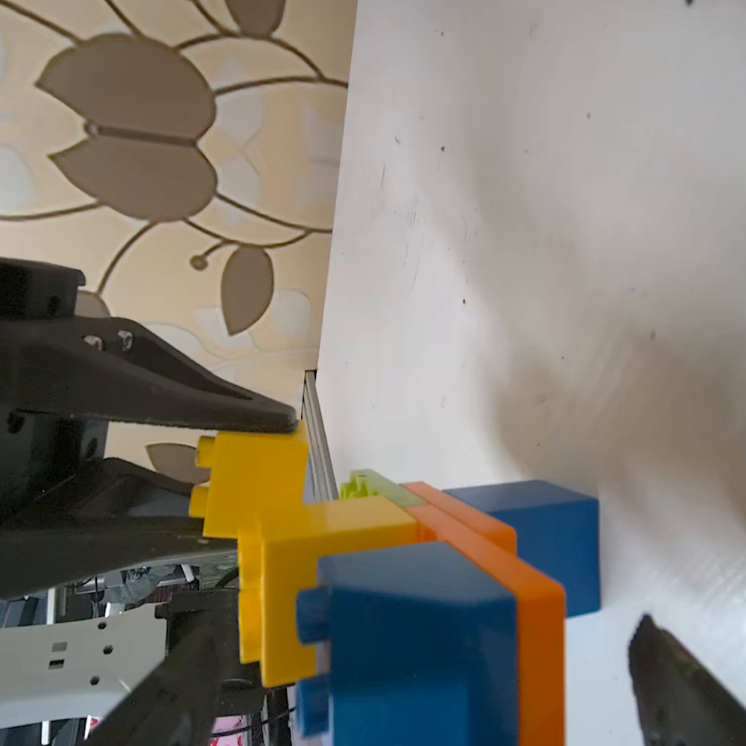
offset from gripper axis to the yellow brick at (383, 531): 0.8 centimetres left and 0.1 centimetres up
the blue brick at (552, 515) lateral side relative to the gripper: Right
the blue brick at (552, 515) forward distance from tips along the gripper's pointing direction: 5.1 centimetres
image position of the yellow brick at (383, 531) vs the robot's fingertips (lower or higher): Higher
